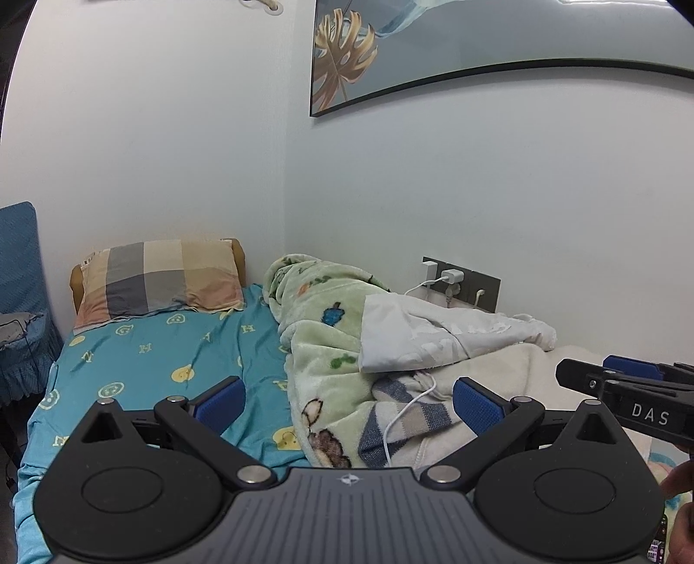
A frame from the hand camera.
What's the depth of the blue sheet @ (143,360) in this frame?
77 centimeters
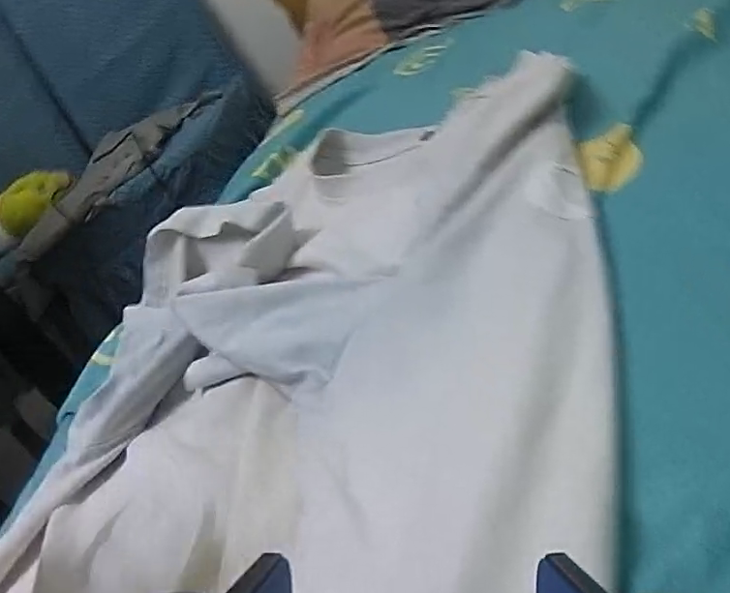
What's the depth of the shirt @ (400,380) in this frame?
30 centimeters
